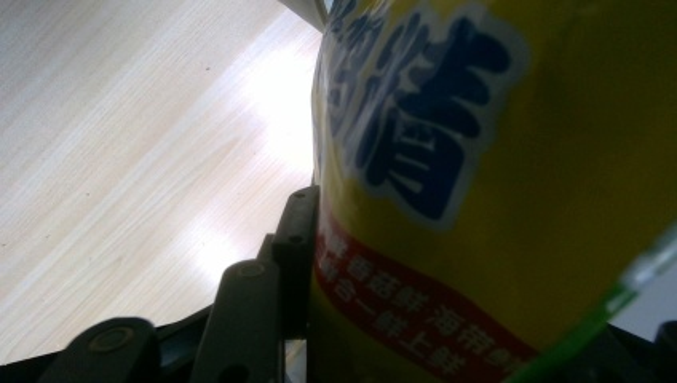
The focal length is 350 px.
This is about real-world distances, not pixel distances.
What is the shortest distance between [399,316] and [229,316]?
0.03 m

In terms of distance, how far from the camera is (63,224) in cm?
23.3

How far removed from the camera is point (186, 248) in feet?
1.25

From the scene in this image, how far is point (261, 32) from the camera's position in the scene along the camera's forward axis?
238 millimetres

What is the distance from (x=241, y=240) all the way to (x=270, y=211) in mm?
57

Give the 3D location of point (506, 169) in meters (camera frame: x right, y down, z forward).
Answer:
(0.024, -0.003, 0.049)

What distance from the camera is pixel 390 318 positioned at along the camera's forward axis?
0.06 metres

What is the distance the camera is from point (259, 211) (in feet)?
1.49

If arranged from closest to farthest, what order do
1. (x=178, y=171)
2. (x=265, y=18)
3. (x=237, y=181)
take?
(x=265, y=18), (x=178, y=171), (x=237, y=181)

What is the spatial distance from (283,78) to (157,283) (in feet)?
0.90

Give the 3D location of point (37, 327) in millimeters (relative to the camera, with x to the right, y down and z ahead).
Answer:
(-257, 117, 295)

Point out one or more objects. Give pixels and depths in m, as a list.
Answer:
- yellow packet (494, 160): 0.049 m

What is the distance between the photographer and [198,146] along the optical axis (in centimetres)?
27.5

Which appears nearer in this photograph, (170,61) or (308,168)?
(170,61)

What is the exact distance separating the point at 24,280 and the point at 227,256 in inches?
9.96

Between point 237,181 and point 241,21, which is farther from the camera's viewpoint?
point 237,181

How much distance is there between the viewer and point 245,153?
33.2 cm

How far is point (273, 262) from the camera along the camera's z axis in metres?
0.08
